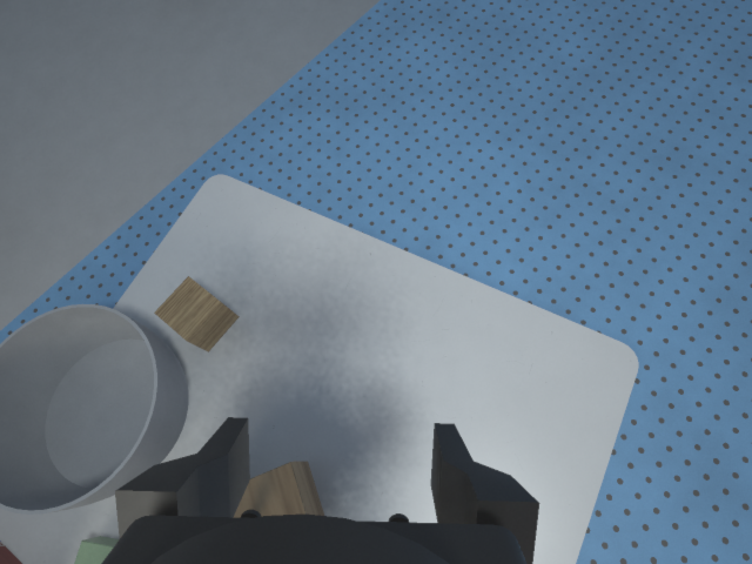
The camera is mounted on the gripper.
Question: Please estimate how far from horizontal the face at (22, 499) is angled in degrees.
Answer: 88

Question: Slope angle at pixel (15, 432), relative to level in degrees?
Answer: 80

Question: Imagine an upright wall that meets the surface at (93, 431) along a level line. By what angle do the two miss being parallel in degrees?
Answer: 90

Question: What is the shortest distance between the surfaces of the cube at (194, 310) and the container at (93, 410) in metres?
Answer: 0.01

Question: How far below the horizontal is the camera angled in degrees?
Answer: 68

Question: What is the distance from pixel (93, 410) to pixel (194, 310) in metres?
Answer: 0.11

